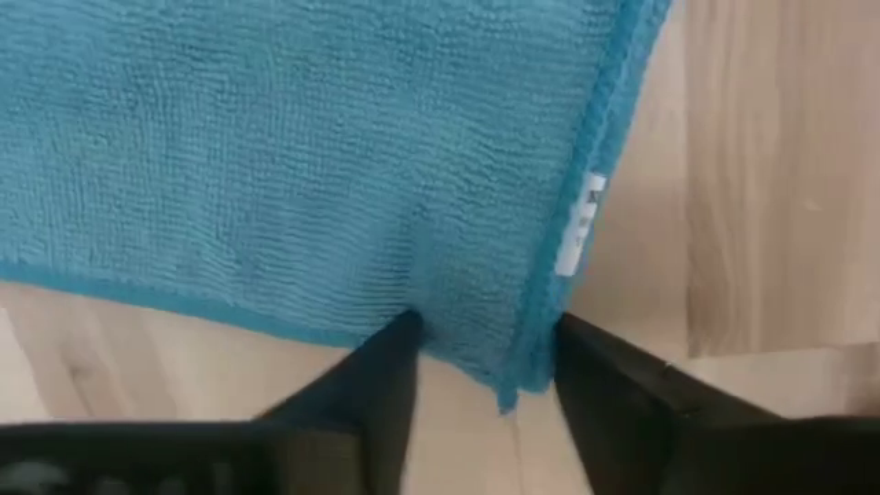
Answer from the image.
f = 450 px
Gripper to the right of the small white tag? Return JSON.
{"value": false}

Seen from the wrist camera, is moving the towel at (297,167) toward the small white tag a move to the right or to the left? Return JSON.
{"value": "right"}

